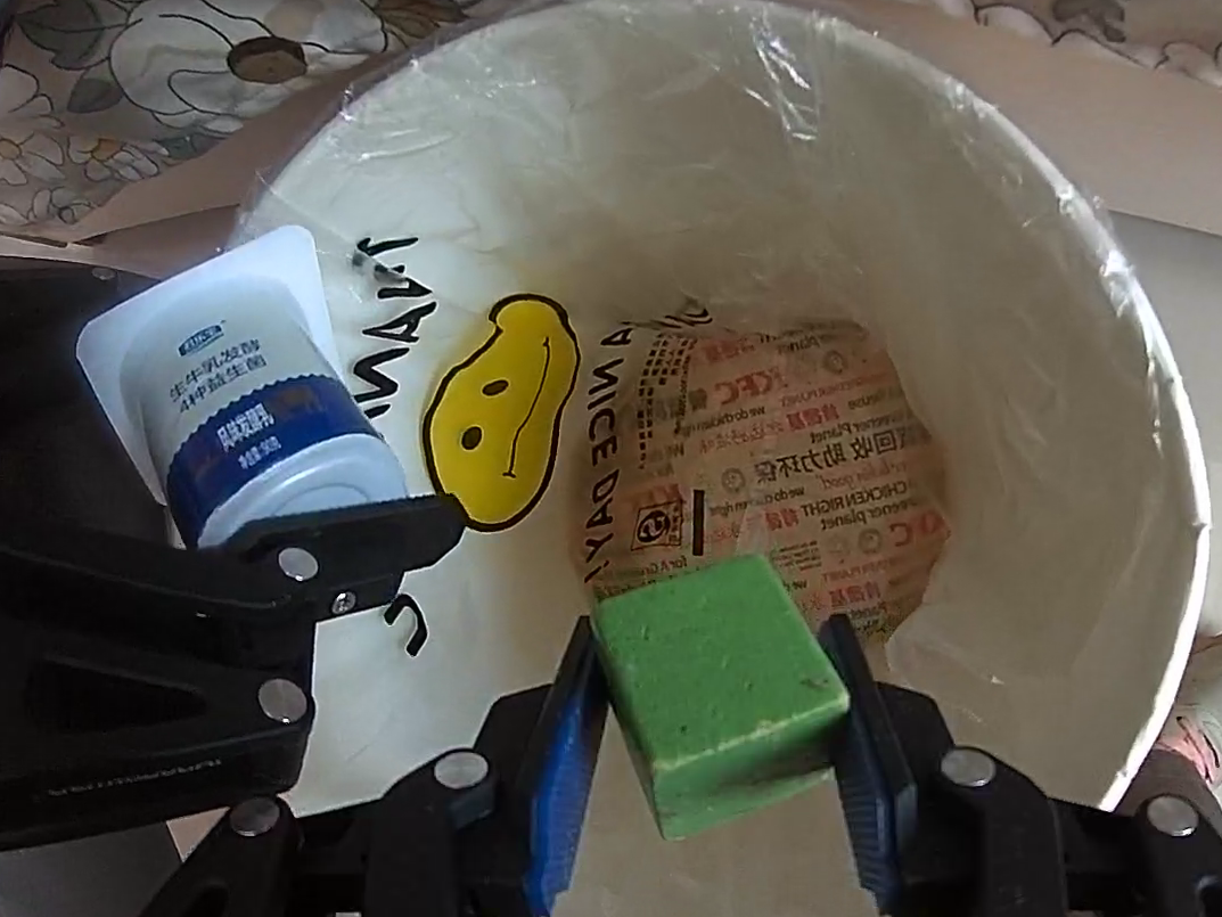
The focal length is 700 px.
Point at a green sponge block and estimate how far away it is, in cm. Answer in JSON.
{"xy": [728, 697], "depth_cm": 8.9}
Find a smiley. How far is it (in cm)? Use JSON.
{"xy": [493, 415], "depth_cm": 28.9}
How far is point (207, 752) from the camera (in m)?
0.067
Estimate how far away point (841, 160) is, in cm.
14.1
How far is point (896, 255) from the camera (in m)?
0.181
